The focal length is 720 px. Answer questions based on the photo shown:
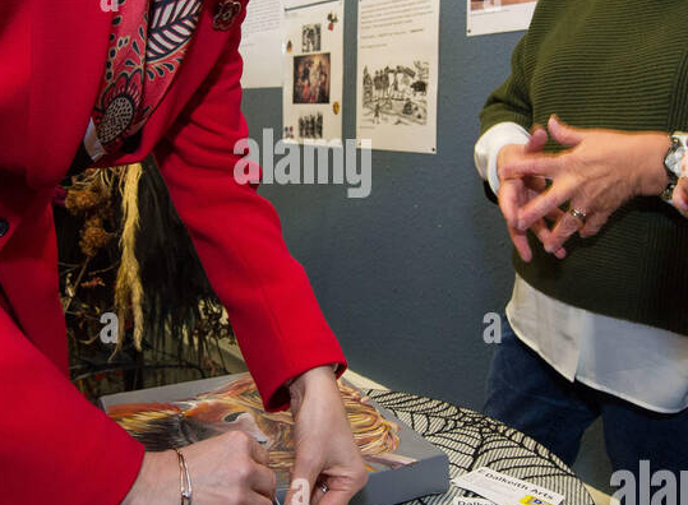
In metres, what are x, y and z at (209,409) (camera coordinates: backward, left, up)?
(-0.89, 0.17, -0.19)

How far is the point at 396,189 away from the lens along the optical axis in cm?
214

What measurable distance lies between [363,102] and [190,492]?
5.81ft

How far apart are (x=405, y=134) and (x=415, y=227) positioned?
268 millimetres

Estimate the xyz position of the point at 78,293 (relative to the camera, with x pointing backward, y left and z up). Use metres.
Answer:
(-2.06, 0.77, -0.12)

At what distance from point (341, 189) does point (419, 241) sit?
16.4 inches

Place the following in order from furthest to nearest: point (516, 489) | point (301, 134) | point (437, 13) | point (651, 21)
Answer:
point (301, 134), point (437, 13), point (651, 21), point (516, 489)

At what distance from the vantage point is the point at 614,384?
3.71 feet

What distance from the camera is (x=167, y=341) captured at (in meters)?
2.29

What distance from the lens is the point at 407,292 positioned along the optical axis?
2.17 meters

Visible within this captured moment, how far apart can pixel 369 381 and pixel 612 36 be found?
1.51 m

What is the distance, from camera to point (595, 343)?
114 centimetres

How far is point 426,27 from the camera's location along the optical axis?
75.6 inches

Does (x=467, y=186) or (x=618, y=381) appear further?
(x=467, y=186)

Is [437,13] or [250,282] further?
[437,13]

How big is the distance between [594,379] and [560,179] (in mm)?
348

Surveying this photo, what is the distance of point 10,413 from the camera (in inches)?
19.3

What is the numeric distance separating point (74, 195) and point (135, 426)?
133 cm

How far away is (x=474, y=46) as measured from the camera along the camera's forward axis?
5.95ft

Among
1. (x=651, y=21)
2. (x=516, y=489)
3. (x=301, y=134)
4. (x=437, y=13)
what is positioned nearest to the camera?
(x=516, y=489)

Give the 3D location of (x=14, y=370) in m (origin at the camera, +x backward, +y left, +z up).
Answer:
(-0.50, 0.23, -0.08)

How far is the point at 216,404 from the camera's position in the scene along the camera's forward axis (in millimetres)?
913
